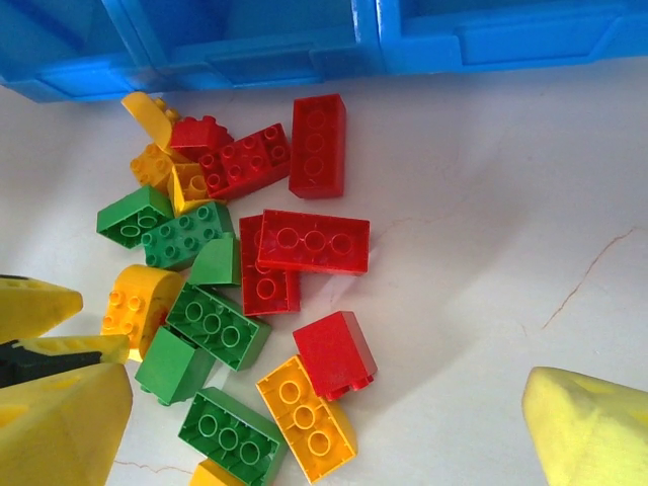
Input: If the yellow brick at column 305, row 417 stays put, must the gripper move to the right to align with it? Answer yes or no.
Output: no
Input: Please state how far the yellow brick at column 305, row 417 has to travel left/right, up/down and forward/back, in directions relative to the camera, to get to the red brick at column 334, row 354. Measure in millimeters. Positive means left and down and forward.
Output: [-17, -40, -11]
